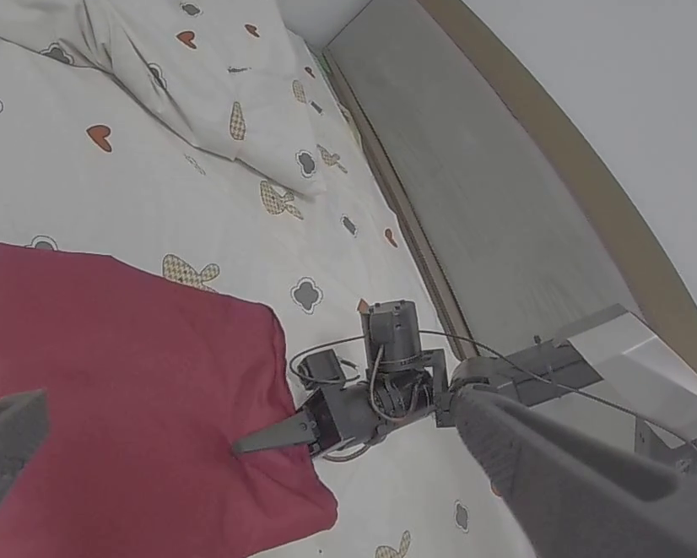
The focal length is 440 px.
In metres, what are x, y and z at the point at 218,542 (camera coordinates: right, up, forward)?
(-0.087, -0.202, 0.306)

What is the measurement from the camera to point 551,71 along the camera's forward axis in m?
0.979

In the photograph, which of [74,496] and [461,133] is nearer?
[74,496]

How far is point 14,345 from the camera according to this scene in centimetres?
25.3

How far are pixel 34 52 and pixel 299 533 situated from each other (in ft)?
1.990

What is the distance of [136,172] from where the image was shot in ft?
1.524

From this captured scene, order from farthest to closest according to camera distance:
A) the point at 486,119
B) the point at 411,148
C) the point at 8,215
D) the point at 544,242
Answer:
the point at 411,148 → the point at 486,119 → the point at 544,242 → the point at 8,215

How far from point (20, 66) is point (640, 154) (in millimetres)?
1124

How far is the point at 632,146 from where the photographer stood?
864 millimetres

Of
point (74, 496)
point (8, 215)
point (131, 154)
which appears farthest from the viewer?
point (131, 154)

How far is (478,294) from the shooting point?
2.989 ft

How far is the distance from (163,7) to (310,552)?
78.8 cm

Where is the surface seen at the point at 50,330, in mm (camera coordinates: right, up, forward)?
(-214, -47, 278)

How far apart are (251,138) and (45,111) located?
29.1 cm

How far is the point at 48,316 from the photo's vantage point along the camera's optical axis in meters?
0.280

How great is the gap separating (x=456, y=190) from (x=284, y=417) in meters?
0.688

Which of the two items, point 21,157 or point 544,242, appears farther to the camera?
point 544,242

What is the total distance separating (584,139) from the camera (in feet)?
2.953

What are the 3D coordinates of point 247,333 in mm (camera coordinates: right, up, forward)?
(-97, -55, 428)

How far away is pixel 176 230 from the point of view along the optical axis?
1.568 ft

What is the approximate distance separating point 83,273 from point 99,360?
0.072 metres

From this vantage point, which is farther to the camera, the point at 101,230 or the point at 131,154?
the point at 131,154

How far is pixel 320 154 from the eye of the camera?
34.25 inches
